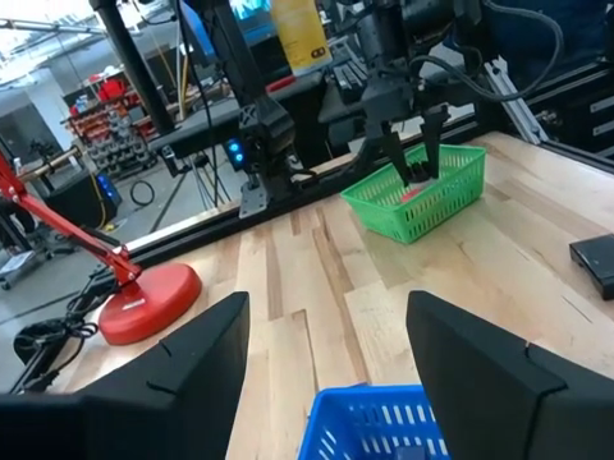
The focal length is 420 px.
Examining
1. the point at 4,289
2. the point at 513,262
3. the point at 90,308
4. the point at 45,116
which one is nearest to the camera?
the point at 513,262

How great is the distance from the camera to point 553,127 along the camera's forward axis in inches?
26.68

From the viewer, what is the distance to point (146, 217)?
392.8cm

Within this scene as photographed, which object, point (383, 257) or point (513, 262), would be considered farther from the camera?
point (383, 257)

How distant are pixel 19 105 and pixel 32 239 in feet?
5.115

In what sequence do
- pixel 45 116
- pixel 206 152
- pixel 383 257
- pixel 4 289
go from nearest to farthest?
pixel 383 257
pixel 206 152
pixel 4 289
pixel 45 116

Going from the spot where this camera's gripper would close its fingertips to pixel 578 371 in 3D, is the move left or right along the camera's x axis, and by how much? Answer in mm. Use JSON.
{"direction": "right", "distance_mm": 36}

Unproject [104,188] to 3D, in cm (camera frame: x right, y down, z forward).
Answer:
(-216.7, -44.4, 433.9)

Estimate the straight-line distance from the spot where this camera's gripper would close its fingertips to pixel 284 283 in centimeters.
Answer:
40.3

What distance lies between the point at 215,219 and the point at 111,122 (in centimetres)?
489.8

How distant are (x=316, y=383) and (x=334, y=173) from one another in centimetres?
43.3

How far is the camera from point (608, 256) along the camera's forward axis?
0.332 metres

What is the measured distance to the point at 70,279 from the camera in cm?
348.5

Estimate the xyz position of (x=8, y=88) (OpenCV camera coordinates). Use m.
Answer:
(-3.236, -1.531, 4.347)

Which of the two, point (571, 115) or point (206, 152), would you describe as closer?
point (571, 115)

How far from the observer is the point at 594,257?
0.336m

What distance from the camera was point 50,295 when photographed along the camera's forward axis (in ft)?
10.847

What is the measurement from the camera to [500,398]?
0.225 ft

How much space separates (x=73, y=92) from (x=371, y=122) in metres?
5.249

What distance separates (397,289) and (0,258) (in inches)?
192.73

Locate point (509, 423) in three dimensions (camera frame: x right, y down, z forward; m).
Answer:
(0.032, 0.031, 0.066)

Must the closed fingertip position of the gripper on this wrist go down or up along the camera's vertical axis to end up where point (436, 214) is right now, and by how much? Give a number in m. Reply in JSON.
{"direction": "up", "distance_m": 0.039}

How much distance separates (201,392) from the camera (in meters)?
0.066

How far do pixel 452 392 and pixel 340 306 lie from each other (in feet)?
1.144

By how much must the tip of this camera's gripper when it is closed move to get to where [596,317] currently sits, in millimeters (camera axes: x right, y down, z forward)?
(205, 44, 197)

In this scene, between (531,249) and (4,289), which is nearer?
(531,249)

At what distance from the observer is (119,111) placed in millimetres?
4947
